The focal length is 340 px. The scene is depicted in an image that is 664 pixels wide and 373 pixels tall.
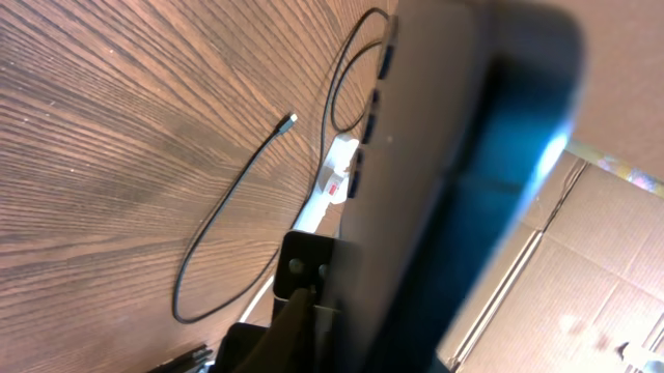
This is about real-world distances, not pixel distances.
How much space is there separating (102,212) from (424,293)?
263 millimetres

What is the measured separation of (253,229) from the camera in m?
0.478

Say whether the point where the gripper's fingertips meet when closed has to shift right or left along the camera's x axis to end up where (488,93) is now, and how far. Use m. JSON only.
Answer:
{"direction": "right", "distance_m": 0.019}

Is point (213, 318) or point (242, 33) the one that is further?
point (213, 318)

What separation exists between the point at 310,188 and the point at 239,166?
0.231 meters

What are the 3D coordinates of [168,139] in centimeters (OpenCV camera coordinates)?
(-12.6, -3.7, 25.7)

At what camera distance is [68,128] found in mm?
190

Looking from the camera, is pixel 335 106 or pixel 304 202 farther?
pixel 304 202

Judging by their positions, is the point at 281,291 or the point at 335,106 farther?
the point at 335,106

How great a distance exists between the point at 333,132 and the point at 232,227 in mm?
217

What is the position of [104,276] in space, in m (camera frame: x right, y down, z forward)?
(-0.189, 0.074, 0.277)

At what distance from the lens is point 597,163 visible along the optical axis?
2.727 feet

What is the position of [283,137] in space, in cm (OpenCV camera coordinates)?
(-5.9, -6.1, 40.8)

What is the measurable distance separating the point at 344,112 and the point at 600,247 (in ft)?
2.397

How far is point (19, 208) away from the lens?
19.1 centimetres

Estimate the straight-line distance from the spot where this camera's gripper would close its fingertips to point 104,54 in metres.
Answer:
0.188

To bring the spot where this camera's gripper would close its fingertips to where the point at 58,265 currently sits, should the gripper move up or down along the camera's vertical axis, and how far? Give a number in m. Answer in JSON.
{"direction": "down", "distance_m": 0.021}

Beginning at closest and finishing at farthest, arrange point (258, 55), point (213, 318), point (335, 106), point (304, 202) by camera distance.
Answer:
point (258, 55), point (335, 106), point (213, 318), point (304, 202)

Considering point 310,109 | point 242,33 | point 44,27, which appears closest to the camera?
point 44,27

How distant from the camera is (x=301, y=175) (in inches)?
20.47

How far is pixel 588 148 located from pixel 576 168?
2.16 inches

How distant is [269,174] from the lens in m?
0.428

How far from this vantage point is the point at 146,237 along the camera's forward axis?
0.296 m

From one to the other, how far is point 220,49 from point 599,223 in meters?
0.942

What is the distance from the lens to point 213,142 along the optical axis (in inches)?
11.93

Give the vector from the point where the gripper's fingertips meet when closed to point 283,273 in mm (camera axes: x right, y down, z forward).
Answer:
(-28, 17, 103)

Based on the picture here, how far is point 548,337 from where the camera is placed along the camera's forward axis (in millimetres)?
800
